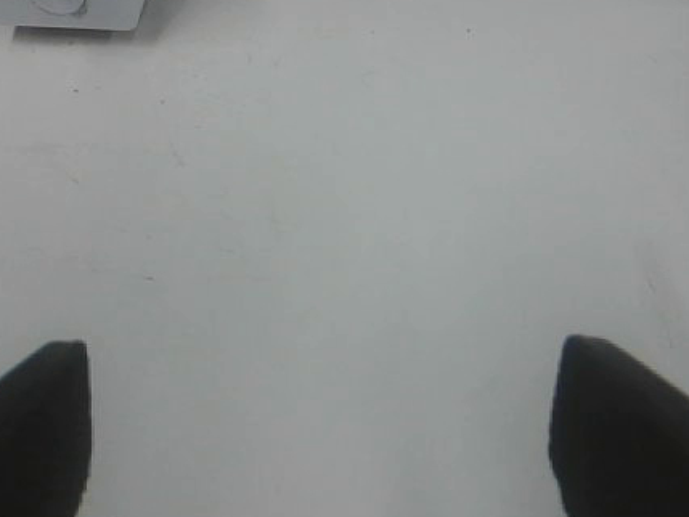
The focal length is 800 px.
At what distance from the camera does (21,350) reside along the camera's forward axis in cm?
39.3

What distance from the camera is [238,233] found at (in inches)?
17.31

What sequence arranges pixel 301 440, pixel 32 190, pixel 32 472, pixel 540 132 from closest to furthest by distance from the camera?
1. pixel 32 472
2. pixel 301 440
3. pixel 32 190
4. pixel 540 132

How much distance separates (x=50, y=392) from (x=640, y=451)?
7.2 centimetres

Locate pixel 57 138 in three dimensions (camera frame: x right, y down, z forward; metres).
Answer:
(-0.172, -0.071, 0.472)

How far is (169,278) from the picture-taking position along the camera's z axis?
0.421 meters

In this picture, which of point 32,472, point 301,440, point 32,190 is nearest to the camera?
point 32,472

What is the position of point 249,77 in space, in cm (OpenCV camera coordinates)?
(-6.1, -11.7, 51.1)

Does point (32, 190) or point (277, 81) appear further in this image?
point (277, 81)

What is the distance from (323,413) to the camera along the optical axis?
38.3 centimetres

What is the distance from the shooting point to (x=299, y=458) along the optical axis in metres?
0.370

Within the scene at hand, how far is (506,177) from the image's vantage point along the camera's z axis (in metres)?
0.474

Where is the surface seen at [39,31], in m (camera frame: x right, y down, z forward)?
(-0.205, -0.153, 0.527)

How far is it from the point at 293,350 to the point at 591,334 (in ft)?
0.495

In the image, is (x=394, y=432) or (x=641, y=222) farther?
(x=641, y=222)

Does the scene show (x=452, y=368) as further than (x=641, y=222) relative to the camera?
No

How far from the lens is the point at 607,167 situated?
18.99 inches

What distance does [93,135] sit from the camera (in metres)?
0.475

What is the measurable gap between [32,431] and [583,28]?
0.537 metres

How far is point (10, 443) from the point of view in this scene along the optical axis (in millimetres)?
92

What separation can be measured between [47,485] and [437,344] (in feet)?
1.031

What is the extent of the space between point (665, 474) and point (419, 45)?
0.477m

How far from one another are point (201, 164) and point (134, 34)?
0.422ft
